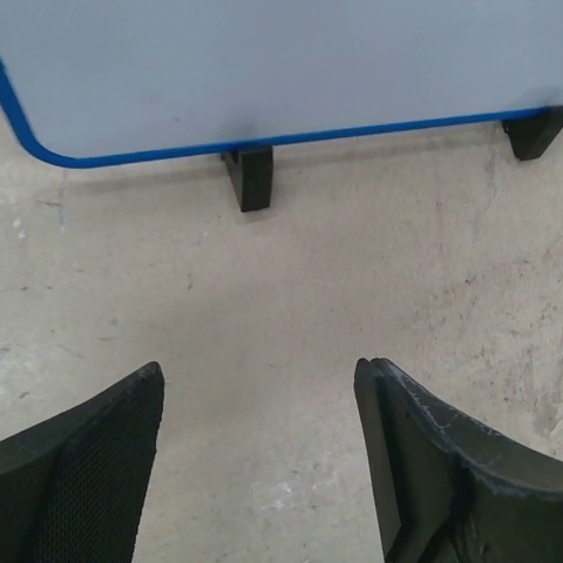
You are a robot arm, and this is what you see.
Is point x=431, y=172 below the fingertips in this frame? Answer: no
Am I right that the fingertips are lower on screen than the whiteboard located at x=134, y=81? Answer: yes
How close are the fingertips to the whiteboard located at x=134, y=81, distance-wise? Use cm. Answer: 9.8
